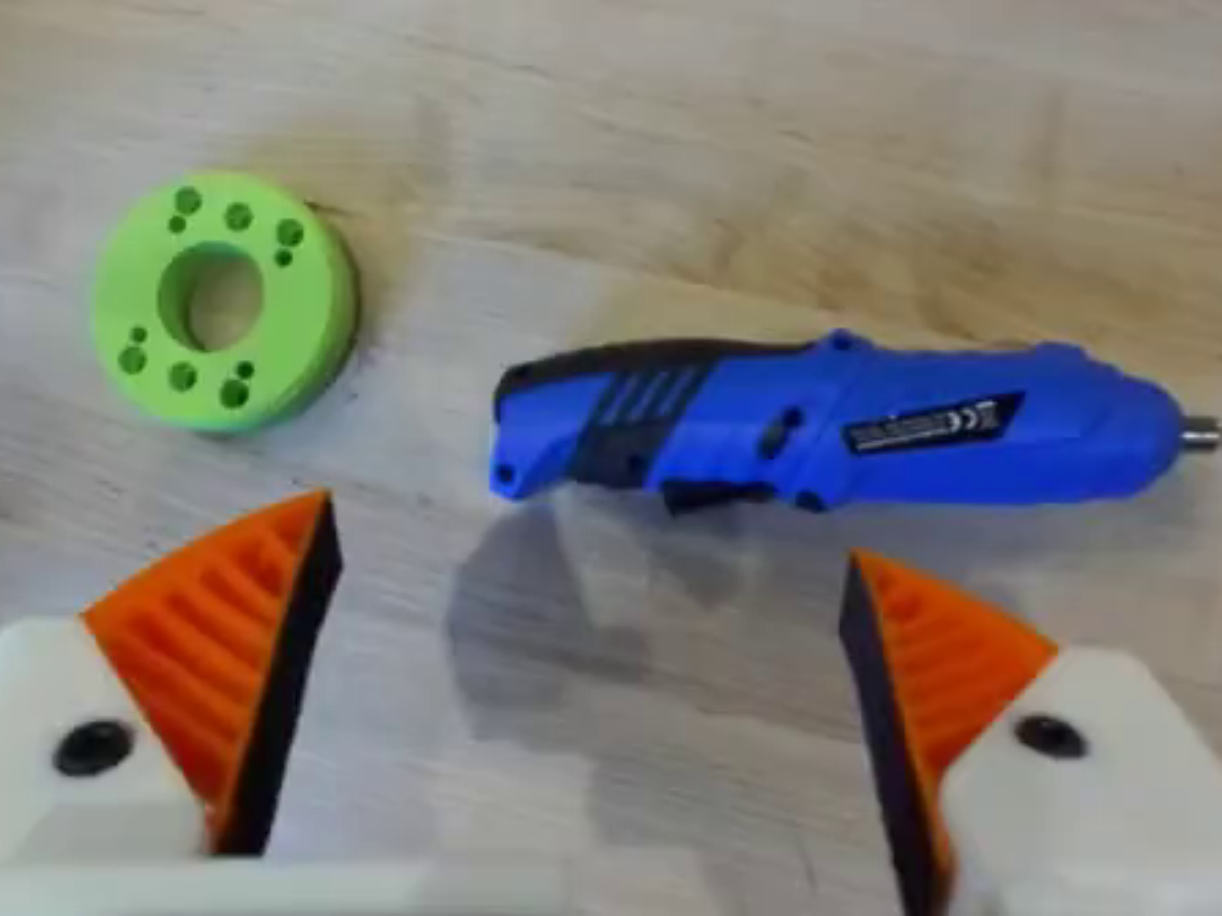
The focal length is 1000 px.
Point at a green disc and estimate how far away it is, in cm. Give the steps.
Pixel: (217, 220)
Edge pixels: (94, 302), (351, 302)
Size in the image = 351 − 94 = 257 px
True size ≈ 9.0 cm
Distance from the camera = focal length × true size ÷ size in the image = 1000 × 9.0 ÷ 257 = 35.0 cm
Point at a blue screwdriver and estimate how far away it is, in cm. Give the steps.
Pixel: (832, 422)
Edge pixels: (500, 429), (1183, 411)
Size in the image = √((1183 − 500)² + (429 − 411)²) = 683 px
True size ≈ 19.4 cm
Distance from the camera = focal length × true size ÷ size in the image = 1000 × 19.4 ÷ 683 = 28.4 cm
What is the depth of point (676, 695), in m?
0.33
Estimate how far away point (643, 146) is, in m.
0.34
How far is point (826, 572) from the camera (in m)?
0.33
